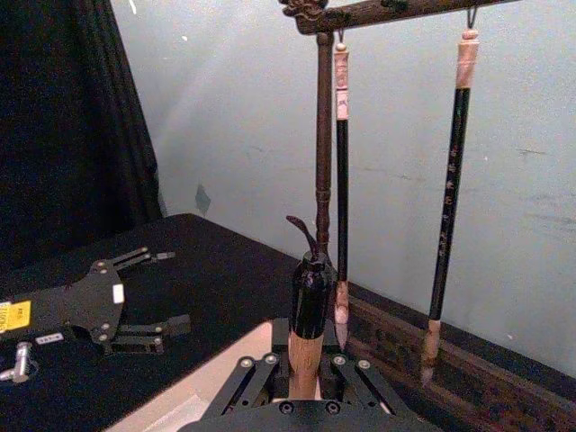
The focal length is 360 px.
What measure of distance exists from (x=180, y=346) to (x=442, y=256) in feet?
1.122

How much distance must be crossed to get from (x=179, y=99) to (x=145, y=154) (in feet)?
0.704

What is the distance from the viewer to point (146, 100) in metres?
0.807

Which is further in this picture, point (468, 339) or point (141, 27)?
point (141, 27)

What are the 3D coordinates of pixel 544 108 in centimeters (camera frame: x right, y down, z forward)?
(22.1, -9.2, 30.0)

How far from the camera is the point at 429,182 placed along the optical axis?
0.397 metres

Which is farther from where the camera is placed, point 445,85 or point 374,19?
point 445,85

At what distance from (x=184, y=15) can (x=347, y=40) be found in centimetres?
34.8

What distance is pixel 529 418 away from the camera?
0.230 metres

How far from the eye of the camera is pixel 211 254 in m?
0.643

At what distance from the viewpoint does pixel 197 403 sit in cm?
36.0

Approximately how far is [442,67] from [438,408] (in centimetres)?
32.3

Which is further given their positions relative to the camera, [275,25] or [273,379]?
[275,25]

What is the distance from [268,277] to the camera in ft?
1.838

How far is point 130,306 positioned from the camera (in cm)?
52.9

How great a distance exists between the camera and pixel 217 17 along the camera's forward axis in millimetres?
550

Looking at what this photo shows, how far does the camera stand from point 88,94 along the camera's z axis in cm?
78.3

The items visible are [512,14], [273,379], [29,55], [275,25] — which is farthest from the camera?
[29,55]

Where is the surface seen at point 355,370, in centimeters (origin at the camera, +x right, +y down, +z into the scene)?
(2.5, 5.5, 12.7)

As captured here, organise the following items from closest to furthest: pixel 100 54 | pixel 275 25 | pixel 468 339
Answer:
1. pixel 468 339
2. pixel 275 25
3. pixel 100 54

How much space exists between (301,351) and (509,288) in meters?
0.336

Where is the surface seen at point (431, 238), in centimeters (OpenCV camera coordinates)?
(17.3, 2.6, 41.9)

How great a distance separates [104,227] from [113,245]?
182 millimetres
